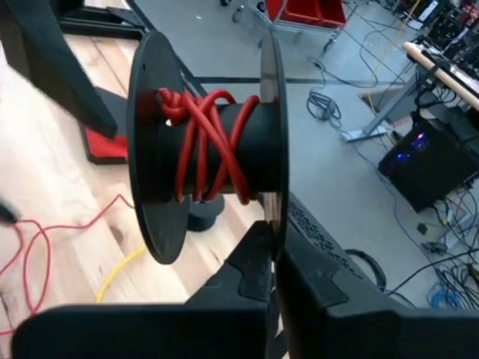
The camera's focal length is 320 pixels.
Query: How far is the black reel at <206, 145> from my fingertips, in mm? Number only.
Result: 38
